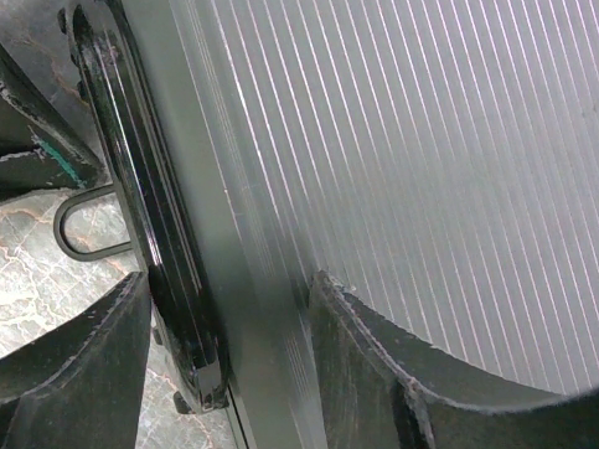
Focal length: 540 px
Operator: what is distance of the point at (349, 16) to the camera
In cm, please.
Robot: roughly 16.0 cm
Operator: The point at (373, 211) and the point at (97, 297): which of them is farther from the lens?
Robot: the point at (97, 297)
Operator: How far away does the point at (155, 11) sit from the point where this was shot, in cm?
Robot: roughly 14.3 cm
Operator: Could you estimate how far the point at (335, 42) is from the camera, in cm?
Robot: roughly 15.8 cm
